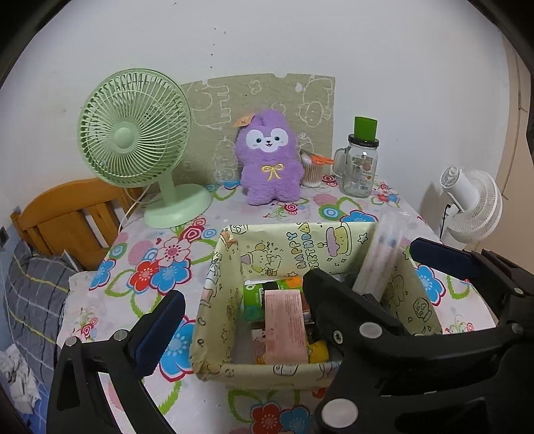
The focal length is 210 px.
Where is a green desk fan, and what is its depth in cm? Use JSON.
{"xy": [140, 140], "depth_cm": 24.5}
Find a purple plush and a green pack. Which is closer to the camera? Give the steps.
Purple plush: at (268, 160), depth ≈ 40.0 cm
Green pack: at (255, 296), depth ≈ 22.5 cm
Compare the depths: 22.5 < 40.0
Closer: green pack
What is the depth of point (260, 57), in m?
0.348
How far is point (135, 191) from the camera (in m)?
0.485
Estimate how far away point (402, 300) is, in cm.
16.6
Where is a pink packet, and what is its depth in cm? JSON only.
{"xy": [285, 326], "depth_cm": 18.6}
